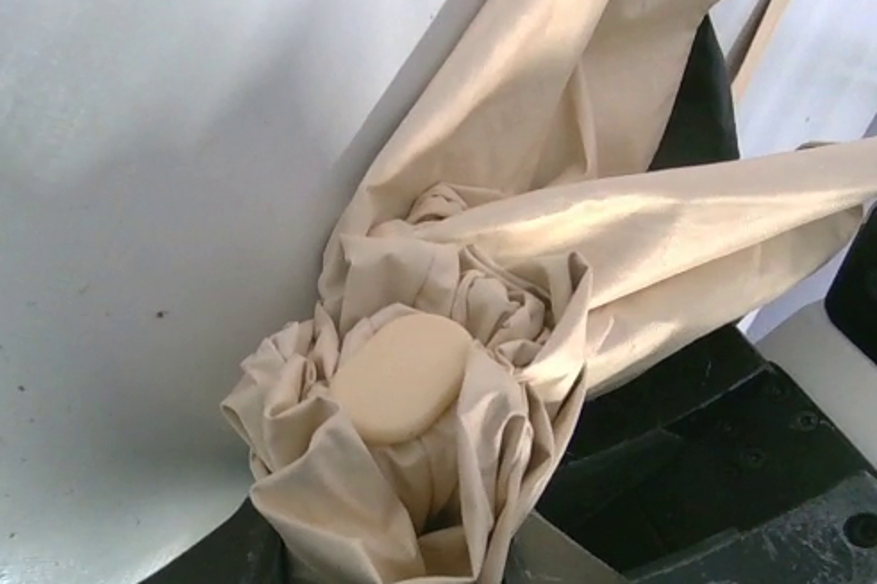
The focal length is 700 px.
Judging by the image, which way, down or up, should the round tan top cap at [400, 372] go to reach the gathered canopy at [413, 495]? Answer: down
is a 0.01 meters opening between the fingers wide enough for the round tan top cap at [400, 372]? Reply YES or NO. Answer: NO
